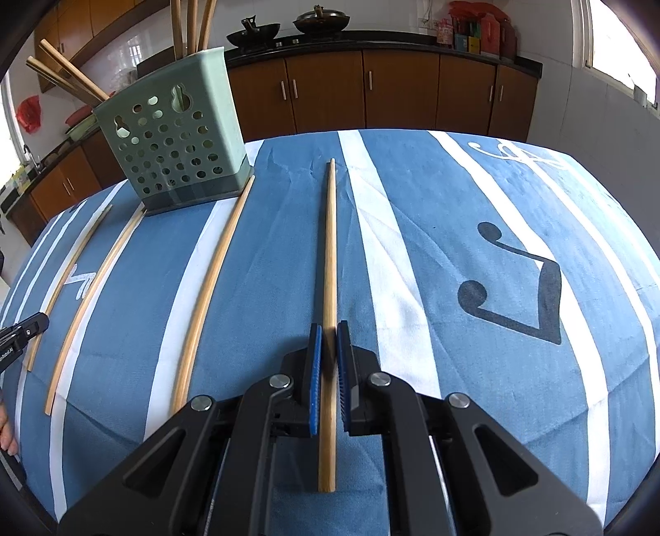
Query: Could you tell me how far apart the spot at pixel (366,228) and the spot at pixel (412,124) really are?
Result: 137.1 cm
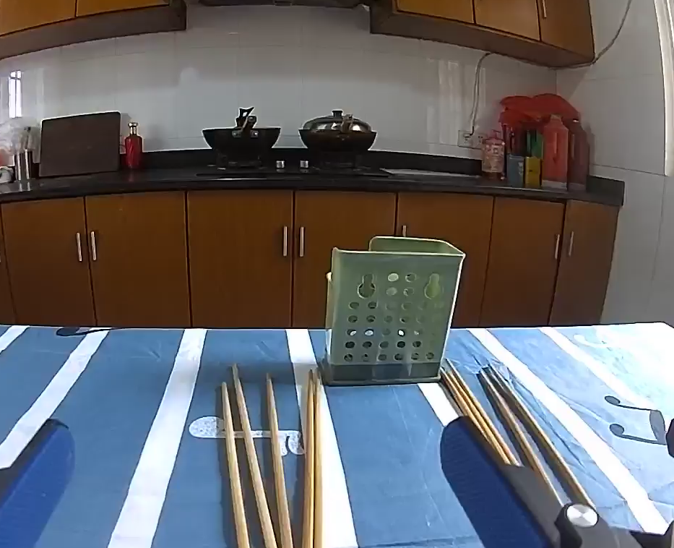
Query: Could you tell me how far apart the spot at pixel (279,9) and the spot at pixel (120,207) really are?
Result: 124.8 cm
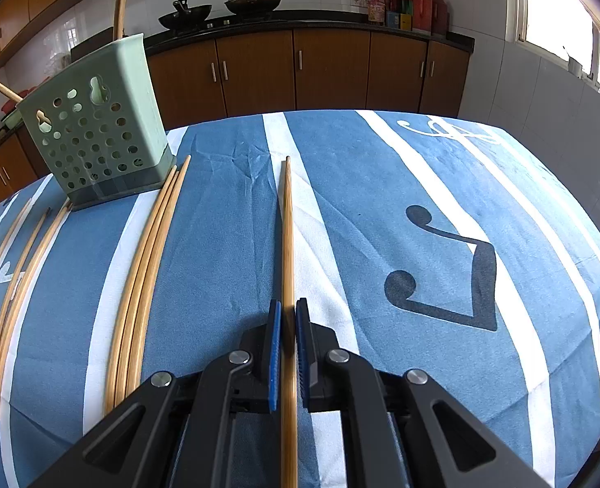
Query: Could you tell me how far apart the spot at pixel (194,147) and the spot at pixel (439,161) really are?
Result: 27.4 cm
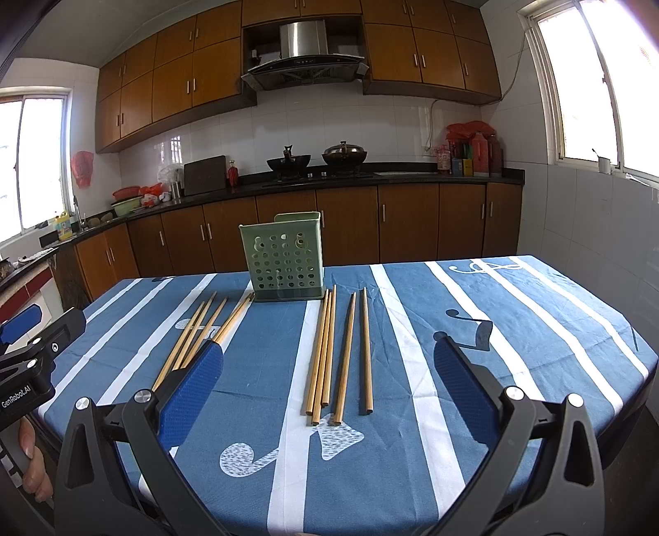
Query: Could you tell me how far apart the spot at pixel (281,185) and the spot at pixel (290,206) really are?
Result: 14.7 cm
